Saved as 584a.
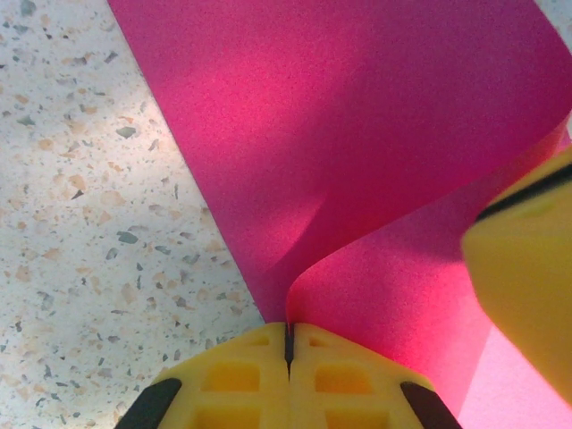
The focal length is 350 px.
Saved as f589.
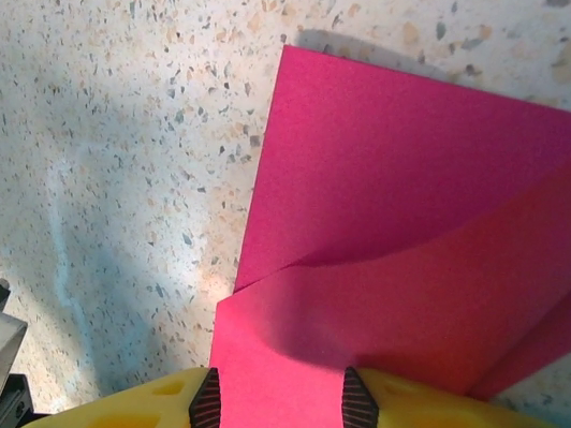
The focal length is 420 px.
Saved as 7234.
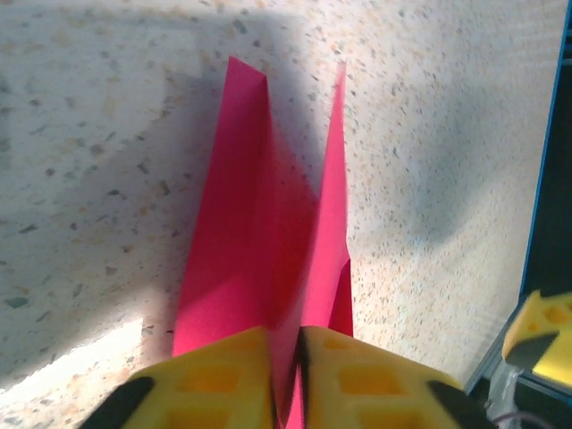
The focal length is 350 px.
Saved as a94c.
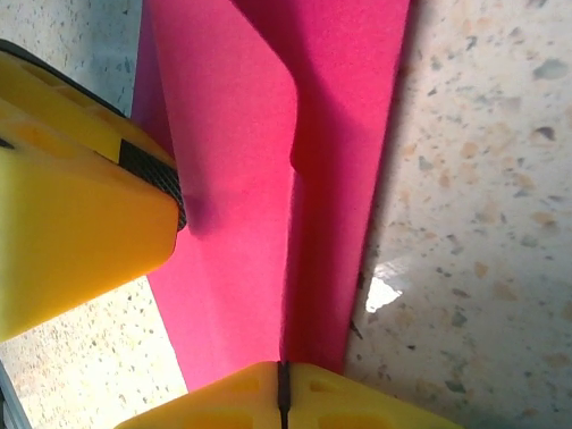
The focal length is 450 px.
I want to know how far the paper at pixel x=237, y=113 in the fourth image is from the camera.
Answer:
98 mm
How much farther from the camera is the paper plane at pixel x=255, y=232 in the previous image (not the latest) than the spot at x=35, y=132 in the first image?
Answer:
42 mm
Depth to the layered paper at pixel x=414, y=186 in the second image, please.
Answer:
74 mm
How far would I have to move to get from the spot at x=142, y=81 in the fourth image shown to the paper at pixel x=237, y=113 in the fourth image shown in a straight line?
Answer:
50 mm
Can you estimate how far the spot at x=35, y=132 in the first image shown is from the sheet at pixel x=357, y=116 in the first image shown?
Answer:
80 mm
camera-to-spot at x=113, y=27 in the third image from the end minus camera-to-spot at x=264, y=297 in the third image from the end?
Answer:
29 mm
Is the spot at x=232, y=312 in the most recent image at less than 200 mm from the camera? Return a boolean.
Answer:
true
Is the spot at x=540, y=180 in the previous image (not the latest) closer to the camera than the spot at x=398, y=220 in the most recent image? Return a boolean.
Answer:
false
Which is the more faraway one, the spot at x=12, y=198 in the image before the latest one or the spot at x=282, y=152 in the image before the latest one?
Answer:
the spot at x=282, y=152 in the image before the latest one
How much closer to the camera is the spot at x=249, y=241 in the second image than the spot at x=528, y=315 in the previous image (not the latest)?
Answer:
73 mm
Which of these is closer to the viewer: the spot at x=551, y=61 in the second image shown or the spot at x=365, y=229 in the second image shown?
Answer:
the spot at x=551, y=61 in the second image shown
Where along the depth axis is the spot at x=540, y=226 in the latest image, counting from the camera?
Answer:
62 mm
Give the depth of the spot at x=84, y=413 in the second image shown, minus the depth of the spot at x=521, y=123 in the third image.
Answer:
-294 mm
